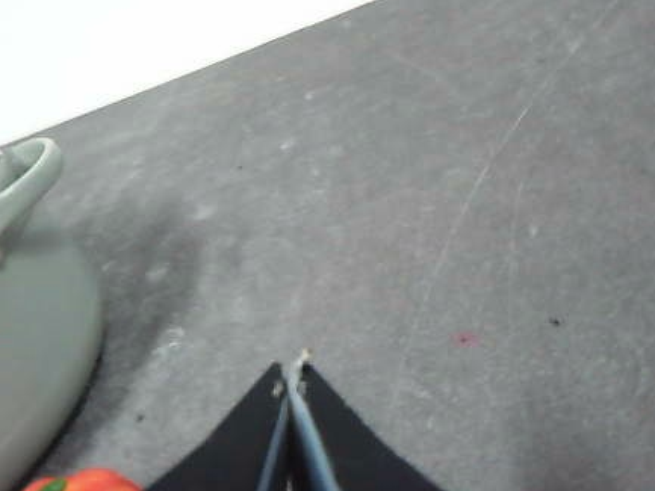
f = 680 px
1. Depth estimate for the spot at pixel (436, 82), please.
About 50.8 centimetres
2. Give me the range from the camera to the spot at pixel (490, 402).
About 26.2 centimetres
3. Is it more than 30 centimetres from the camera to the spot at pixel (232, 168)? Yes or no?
Yes
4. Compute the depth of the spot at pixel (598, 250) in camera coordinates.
About 30.8 centimetres
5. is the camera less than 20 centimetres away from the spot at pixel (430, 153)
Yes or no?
No
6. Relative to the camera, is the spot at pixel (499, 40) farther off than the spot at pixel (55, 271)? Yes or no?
Yes
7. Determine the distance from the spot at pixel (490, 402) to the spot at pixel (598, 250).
About 9.3 centimetres
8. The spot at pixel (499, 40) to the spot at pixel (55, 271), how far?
About 36.7 centimetres
